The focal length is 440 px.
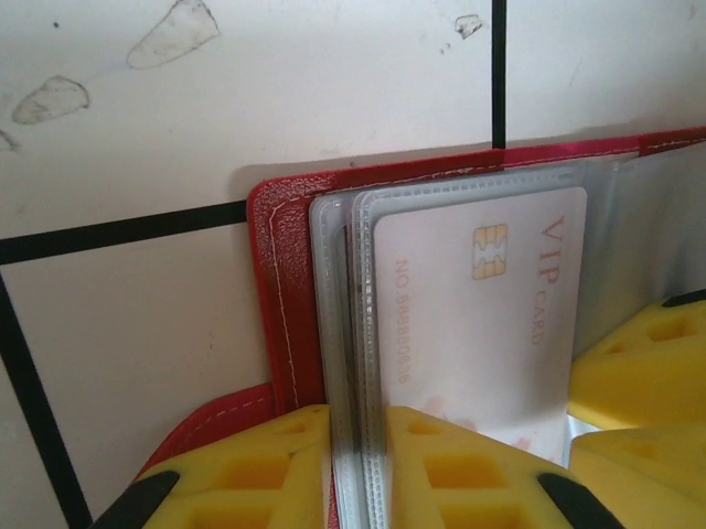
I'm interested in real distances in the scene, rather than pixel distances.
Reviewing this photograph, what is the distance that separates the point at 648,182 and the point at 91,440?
141 millimetres

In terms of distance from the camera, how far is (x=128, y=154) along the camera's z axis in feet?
0.230

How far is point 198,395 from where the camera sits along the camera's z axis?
85 mm

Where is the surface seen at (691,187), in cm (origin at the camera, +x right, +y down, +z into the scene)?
(9.7, -2.3, 12.3)

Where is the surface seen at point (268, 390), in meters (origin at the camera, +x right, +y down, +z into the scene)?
(-0.017, 0.026, 0.090)

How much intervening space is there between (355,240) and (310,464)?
0.039 m

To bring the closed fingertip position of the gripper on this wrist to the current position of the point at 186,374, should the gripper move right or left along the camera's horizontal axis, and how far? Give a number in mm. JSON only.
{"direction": "left", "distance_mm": 33}

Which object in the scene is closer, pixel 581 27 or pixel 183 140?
pixel 183 140

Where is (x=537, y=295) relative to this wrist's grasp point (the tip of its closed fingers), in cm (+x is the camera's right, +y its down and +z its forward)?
(4.1, -2.8, 0.6)

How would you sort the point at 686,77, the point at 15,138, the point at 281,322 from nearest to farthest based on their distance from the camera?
the point at 15,138, the point at 281,322, the point at 686,77

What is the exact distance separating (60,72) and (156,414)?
0.198ft

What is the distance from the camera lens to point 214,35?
0.071 m

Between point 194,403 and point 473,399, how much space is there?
61 millimetres

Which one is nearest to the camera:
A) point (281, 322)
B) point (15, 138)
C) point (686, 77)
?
point (15, 138)

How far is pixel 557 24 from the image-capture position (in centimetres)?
9.7

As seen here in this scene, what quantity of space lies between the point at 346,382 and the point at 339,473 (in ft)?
0.073

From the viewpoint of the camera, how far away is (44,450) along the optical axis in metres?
0.076

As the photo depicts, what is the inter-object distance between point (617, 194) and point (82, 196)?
0.386 feet

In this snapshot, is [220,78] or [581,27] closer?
[220,78]

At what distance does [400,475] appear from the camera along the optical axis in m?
0.063

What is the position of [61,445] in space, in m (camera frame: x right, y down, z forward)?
(-0.052, 0.032, 0.077)

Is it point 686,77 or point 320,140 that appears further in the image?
point 686,77

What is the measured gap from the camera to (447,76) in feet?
0.294

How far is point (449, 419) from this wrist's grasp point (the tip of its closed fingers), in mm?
22

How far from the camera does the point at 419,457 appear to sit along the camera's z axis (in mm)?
68

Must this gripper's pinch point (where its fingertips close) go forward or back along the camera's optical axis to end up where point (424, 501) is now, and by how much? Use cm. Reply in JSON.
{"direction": "back", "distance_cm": 3.7}

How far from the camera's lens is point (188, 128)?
7.3 centimetres
